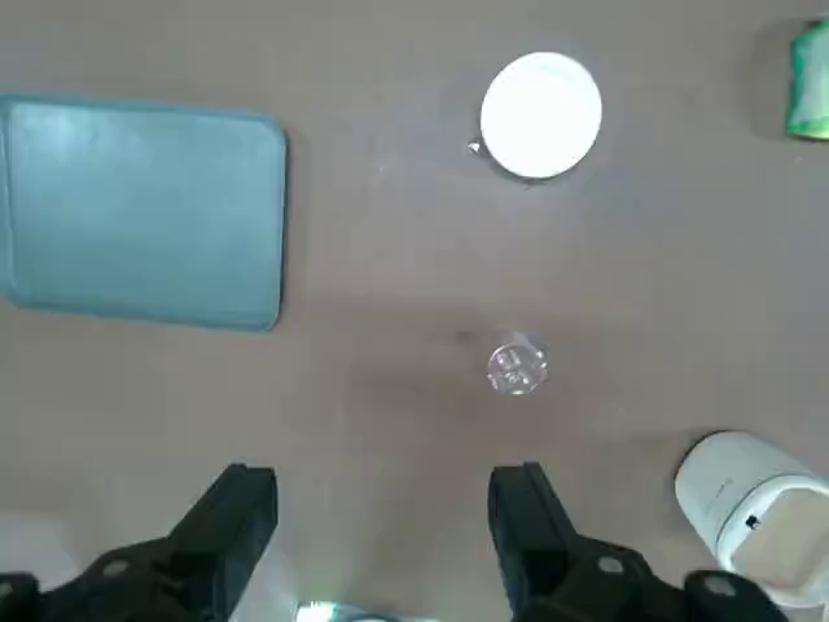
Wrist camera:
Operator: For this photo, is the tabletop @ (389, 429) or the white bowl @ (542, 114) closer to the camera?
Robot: Closer: the white bowl
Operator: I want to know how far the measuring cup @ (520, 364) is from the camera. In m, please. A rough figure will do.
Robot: Looks like 0.60 meters.
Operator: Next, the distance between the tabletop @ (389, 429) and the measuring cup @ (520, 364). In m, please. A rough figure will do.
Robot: Best guess: 0.18 meters.
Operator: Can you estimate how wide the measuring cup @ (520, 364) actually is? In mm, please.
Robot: About 69 millimeters, judging by the image.
